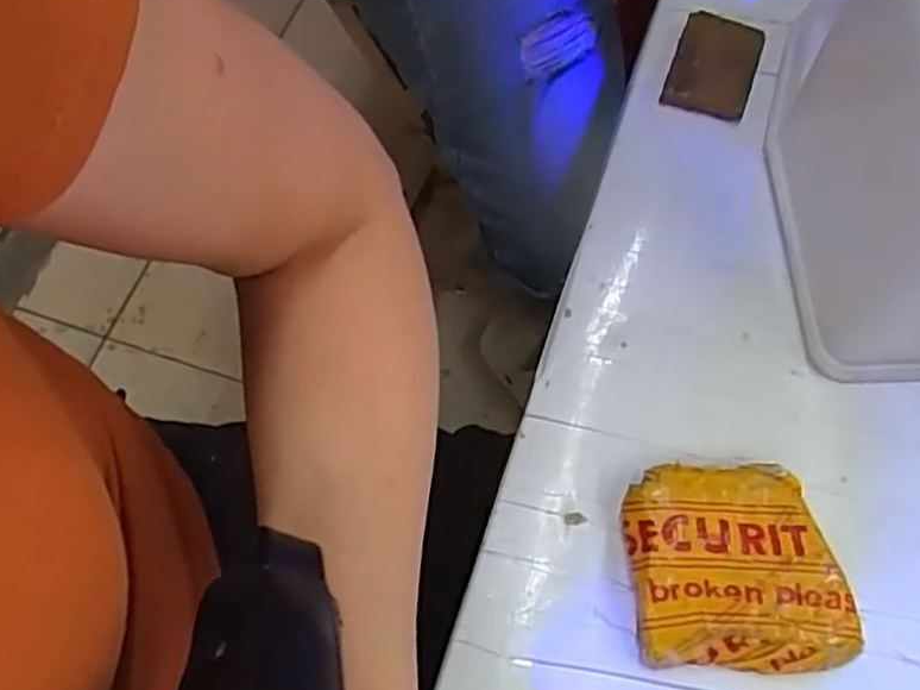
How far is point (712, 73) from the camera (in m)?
0.498
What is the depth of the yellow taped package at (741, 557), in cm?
37.1
